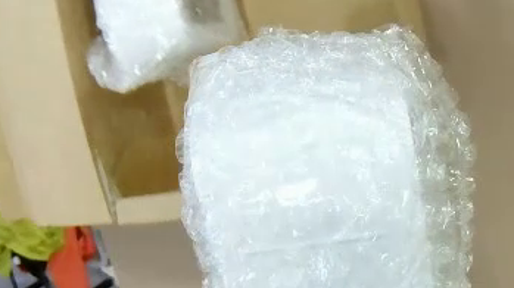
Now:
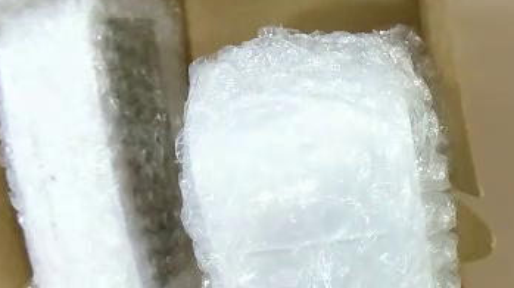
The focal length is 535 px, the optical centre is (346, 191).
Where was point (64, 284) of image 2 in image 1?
[120, 18]
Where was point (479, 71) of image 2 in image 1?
out of view
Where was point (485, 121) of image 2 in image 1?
out of view
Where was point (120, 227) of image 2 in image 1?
out of view
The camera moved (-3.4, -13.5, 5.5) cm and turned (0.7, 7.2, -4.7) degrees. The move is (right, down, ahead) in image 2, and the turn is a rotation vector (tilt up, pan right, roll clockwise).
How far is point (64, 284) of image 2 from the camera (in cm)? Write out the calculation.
Match in image 1: (120, 18)
Lens distortion: too large to triangulate
Depth ~ 18.5 cm
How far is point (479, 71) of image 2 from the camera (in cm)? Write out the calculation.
Match in image 1: out of view, so can't triangulate
Depth ~ 22.0 cm
